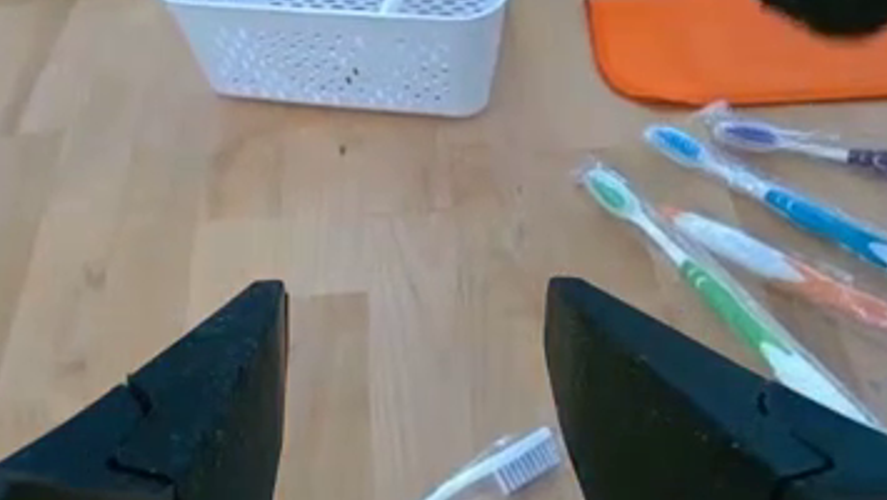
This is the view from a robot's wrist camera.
Is the orange lid at column 755, row 46 located at the right of the gripper, in this picture?
yes

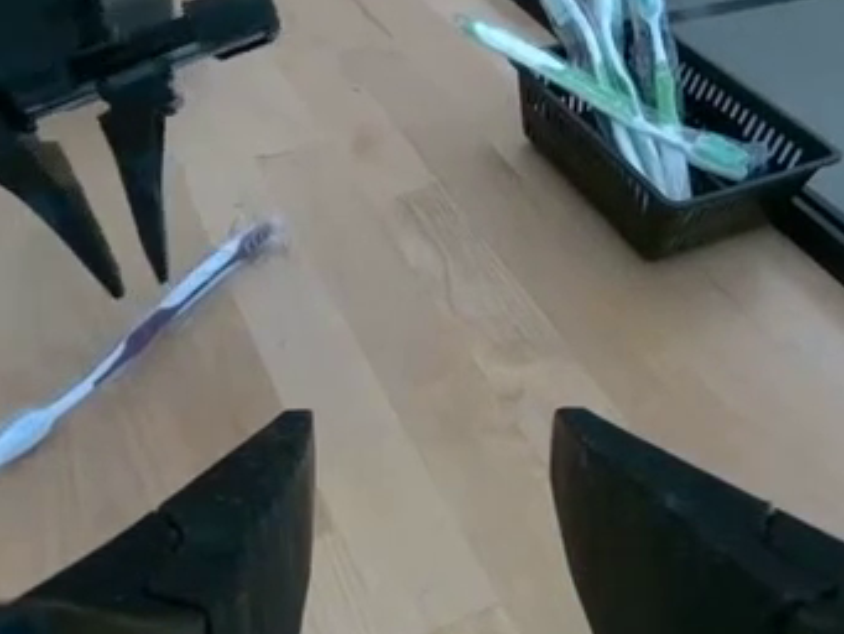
Is the purple handle at column 132, row 352 located at the right of the gripper, in this picture?
no

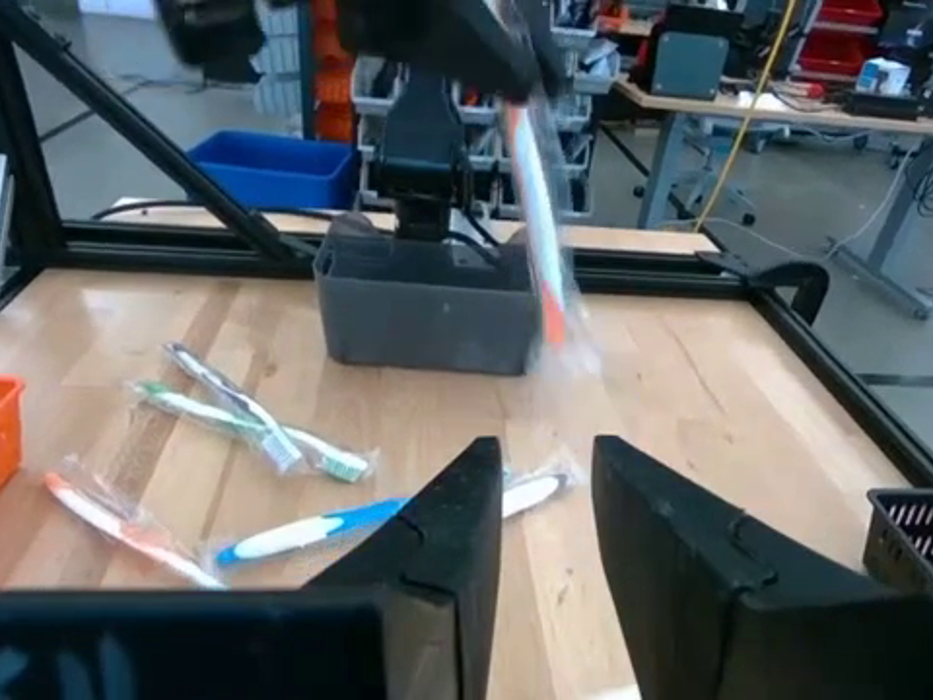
Is the dark grey box at column 434, row 310 located at the right of the gripper, in this picture?
no

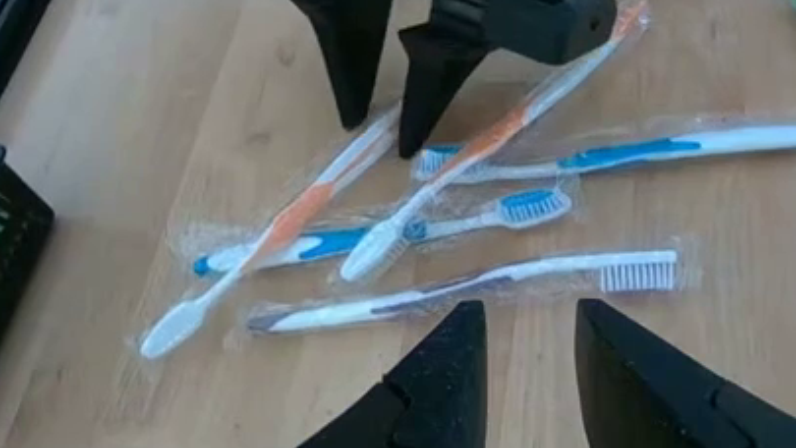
Is the white toothbrush at column 462, row 285 located at the right of the gripper, in this picture?
no

